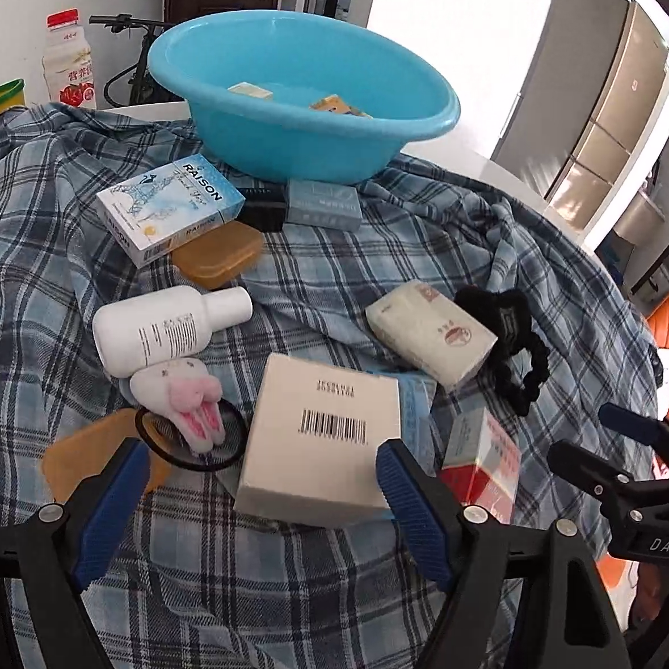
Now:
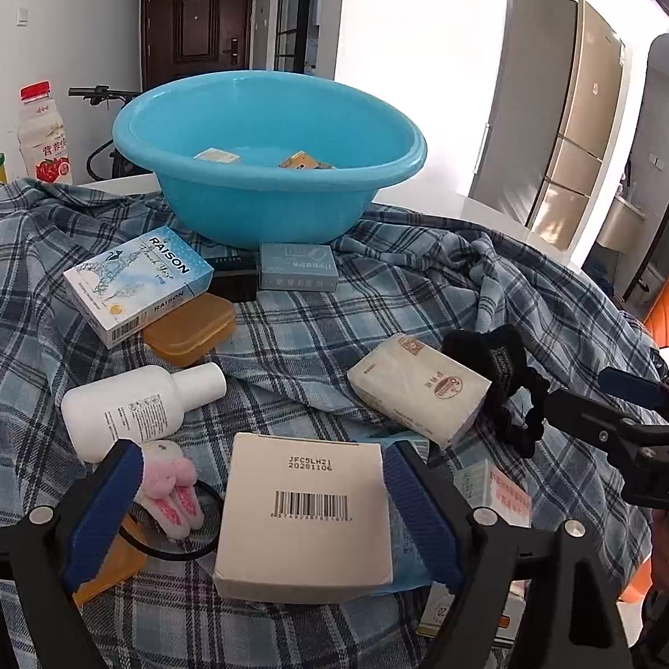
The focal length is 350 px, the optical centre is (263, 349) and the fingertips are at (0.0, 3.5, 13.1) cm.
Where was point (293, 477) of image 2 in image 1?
[320, 398]
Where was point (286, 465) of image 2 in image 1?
[314, 387]
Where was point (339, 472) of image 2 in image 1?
[360, 400]
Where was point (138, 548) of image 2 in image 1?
[163, 458]
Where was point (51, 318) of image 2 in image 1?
[81, 237]
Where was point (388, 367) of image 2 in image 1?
[403, 309]
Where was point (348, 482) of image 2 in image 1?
[367, 409]
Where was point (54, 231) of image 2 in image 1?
[82, 153]
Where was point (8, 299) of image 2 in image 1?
[33, 220]
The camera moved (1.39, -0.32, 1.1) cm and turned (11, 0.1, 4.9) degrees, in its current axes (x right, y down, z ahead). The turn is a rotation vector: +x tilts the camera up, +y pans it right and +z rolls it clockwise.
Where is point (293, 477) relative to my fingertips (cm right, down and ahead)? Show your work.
Match in image 1: (320, 398)
Lens distortion: small
Without the rotation = (320, 398) rotated by (-11, -0.1, -4.9) degrees = (329, 464)
Parallax in x = 329 - 293 = 36 px
Pixels from centre = 329 - 263 = 66 px
Depth = (focal length * move right - pixels from centre * move ahead) / parallax = (350 * 1.39 - 66 * 1.1) / 36 = (486.5 - 72.6) / 36 = 413.9 / 36 = 11.5 cm
Right of the camera ~ 1.0 cm
Down from the camera ~ 4.4 cm
Offset = (right, down, depth) - fingertips = (1.0, 4.4, 11.5) - (0.0, 3.5, 13.1) = (1.0, 0.9, -1.6) cm
Between the fingers? yes
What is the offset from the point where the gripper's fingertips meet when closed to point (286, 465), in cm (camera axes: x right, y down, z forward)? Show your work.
Match in image 1: (314, 387)
Lens distortion: small
Without the rotation = (314, 387) rotated by (-11, -0.1, -4.9) degrees = (322, 452)
Parallax in x = 322 - 286 = 36 px
Pixels from centre = 322 - 263 = 59 px
Depth = (focal length * move right - pixels from centre * move ahead) / parallax = (350 * 1.39 - 59 * 1.1) / 36 = (486.5 - 64.9) / 36 = 421.6 / 36 = 11.7 cm
Right of the camera ~ 0.8 cm
Down from the camera ~ 4.1 cm
Offset = (right, down, depth) - fingertips = (0.8, 4.1, 11.7) - (0.0, 3.5, 13.1) = (0.8, 0.6, -1.4) cm
Between the fingers? yes
